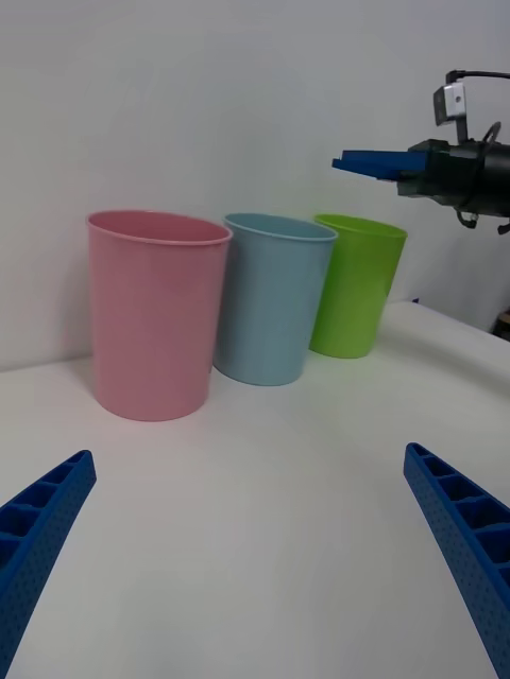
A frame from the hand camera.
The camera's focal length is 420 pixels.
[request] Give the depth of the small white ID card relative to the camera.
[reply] This photo doesn't show any small white ID card.
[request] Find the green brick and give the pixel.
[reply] The camera can't see the green brick from here.
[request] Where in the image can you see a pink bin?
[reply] (154, 318)
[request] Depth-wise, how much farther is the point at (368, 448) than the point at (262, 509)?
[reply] Around 9.7 cm, I think.
